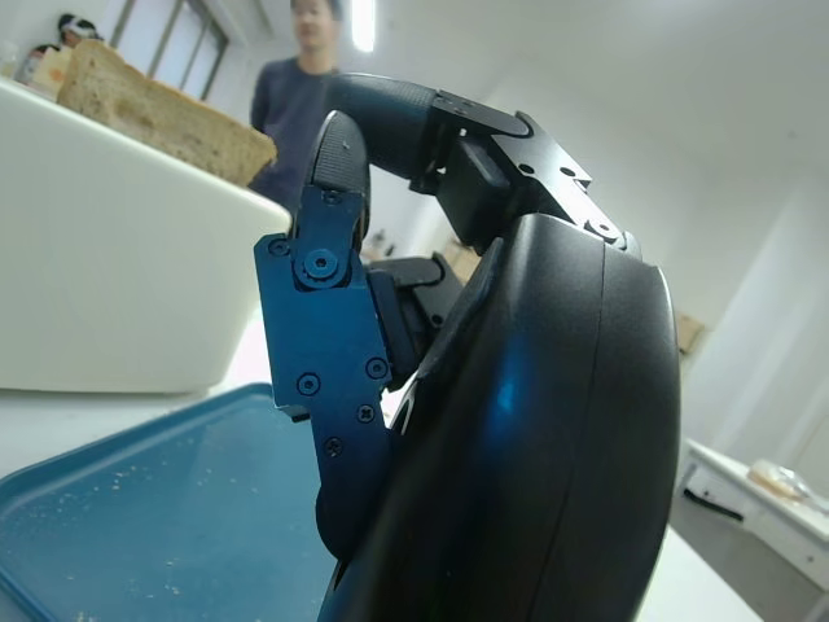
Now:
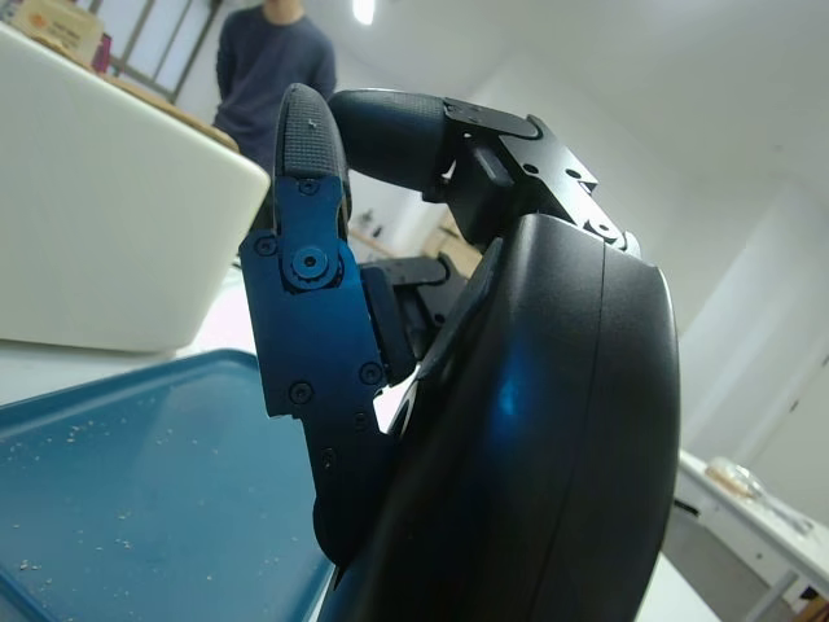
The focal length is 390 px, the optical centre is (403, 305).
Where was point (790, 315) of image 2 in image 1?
[820, 306]
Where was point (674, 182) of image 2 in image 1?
[686, 179]
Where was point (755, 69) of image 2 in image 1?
[759, 61]
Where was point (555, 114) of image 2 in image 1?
[558, 122]
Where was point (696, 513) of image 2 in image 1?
[740, 519]
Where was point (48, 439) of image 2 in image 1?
[95, 488]
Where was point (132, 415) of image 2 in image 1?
[172, 457]
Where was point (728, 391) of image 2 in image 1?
[763, 389]
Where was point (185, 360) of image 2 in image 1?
[219, 398]
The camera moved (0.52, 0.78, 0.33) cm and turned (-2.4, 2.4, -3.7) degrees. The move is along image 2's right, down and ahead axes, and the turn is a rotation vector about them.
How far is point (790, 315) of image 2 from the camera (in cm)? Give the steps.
Same point in image 1: (820, 306)
Lens distortion: too large to triangulate
Depth by eye: about 305.8 cm
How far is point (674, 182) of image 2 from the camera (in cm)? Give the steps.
Same point in image 1: (686, 179)
Lens distortion: small
With the camera's turn undone = (686, 179) rotated by (2.4, -2.4, 3.7) degrees = (673, 183)
Disparity in x = 673 - 674 = -1 px, too small to triangulate
Depth by eye: about 320.3 cm
